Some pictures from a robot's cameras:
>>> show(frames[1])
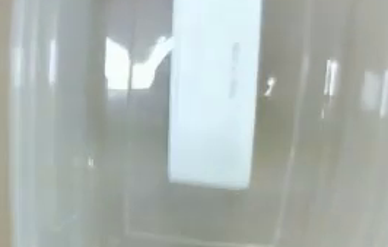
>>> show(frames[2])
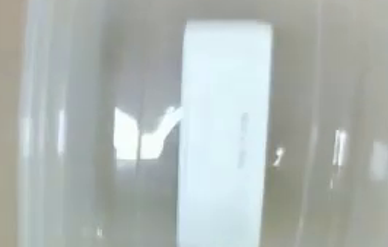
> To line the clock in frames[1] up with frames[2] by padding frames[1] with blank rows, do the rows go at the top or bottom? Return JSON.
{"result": "top"}
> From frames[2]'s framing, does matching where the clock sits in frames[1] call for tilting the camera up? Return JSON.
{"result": "no"}
